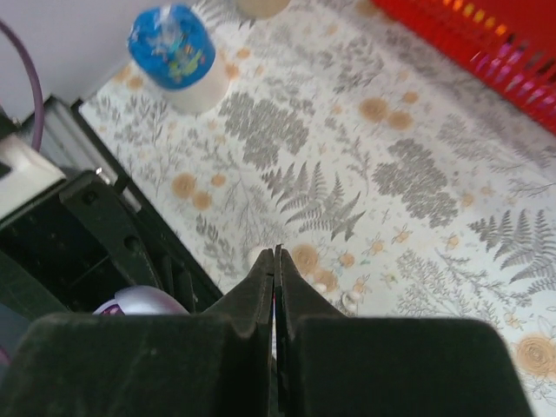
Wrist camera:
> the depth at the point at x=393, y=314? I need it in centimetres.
roughly 42 cm
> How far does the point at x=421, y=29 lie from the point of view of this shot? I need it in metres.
roughly 0.49 m
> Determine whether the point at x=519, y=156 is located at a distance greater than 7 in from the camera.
yes
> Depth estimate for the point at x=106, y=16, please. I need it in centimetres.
roughly 57 cm
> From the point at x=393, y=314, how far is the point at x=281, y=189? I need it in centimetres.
roughly 22 cm
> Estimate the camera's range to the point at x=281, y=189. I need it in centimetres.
roughly 49 cm
